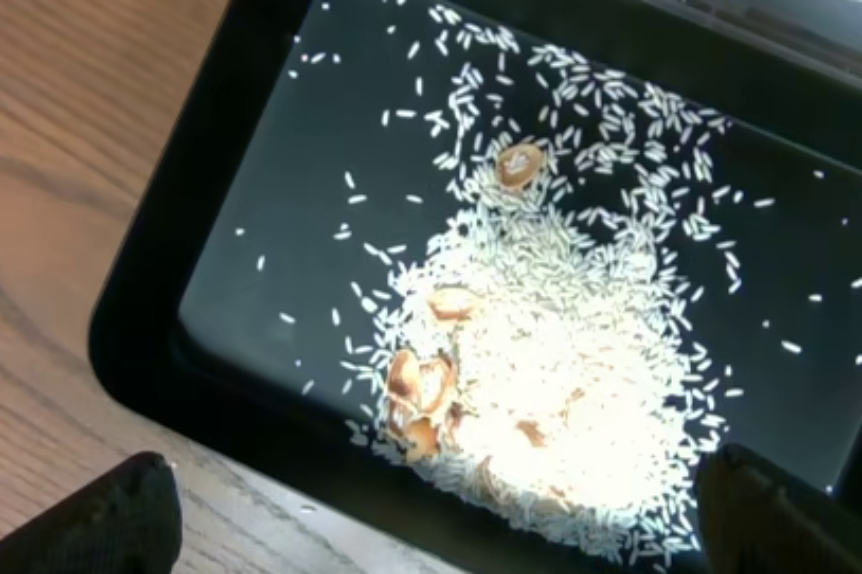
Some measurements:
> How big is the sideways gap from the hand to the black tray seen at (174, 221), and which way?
Probably 3.5 inches to the left.
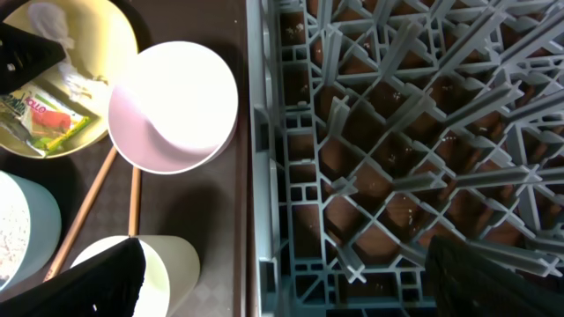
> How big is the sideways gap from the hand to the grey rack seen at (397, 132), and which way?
Probably 4.1 inches to the right.
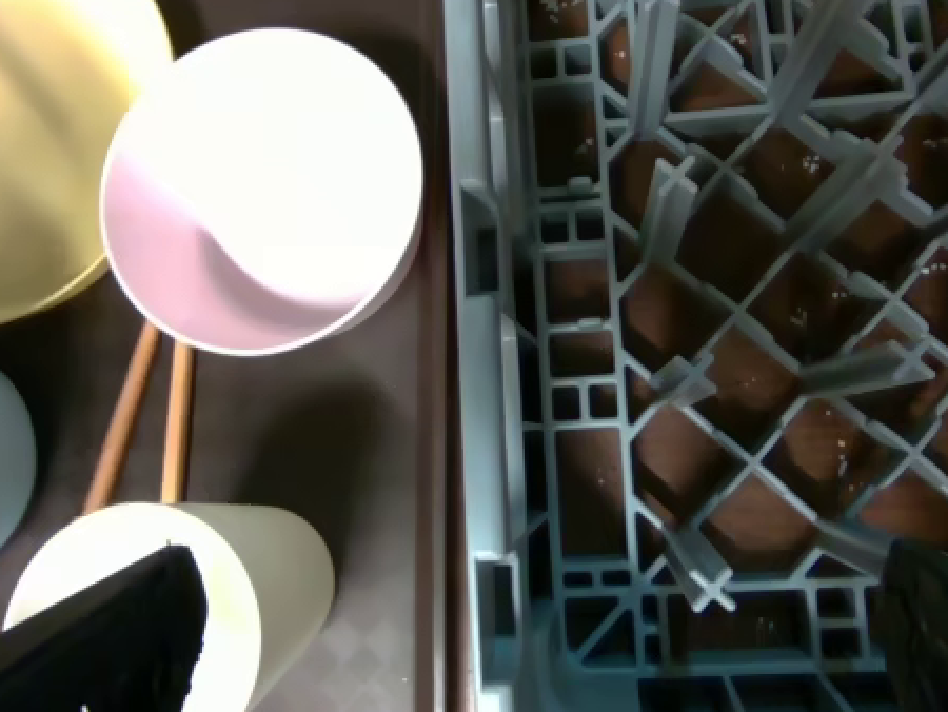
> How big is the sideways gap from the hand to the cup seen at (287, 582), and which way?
Probably 2.9 inches to the left.
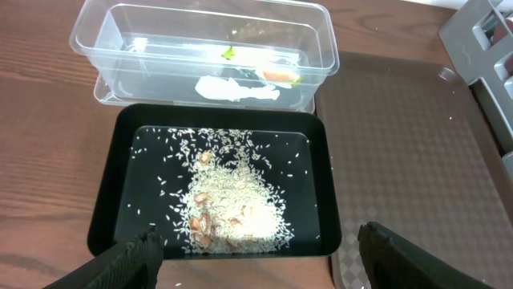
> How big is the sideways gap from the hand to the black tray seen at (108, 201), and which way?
Probably 6.6 inches to the left.
